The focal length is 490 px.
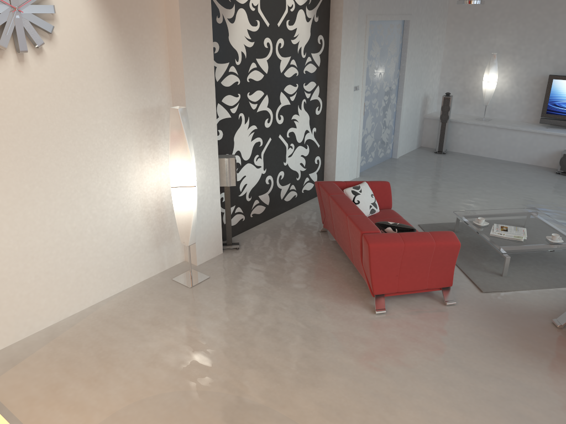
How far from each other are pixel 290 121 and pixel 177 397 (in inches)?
155

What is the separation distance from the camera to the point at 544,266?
538 centimetres

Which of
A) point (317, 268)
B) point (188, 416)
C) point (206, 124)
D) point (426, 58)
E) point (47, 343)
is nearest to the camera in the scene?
point (188, 416)

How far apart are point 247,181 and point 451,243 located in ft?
8.51

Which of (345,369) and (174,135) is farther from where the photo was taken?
(174,135)

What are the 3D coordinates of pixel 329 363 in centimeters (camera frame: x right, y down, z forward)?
(37, 120, 389)

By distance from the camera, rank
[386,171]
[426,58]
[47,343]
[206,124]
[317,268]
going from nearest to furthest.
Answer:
[47,343]
[206,124]
[317,268]
[386,171]
[426,58]

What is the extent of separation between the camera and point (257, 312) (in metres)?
4.55

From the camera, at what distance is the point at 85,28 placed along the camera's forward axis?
13.0 feet

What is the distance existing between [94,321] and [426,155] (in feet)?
23.6

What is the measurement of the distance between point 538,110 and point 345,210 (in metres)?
6.30

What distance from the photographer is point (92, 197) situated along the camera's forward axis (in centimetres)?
437

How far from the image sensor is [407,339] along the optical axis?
418cm

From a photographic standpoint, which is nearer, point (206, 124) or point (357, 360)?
point (357, 360)

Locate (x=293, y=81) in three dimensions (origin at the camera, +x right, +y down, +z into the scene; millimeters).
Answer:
(138, -1678, 6291)

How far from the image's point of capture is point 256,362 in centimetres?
389

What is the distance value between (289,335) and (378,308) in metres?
0.90

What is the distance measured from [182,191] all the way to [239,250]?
1.35 m

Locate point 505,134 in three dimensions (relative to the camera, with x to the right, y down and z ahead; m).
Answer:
(4.15, -1.45, 9.15)

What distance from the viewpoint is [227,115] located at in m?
5.48

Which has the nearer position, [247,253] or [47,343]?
[47,343]

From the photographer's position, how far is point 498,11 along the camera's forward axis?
30.0 ft

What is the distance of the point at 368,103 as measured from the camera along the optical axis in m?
8.20
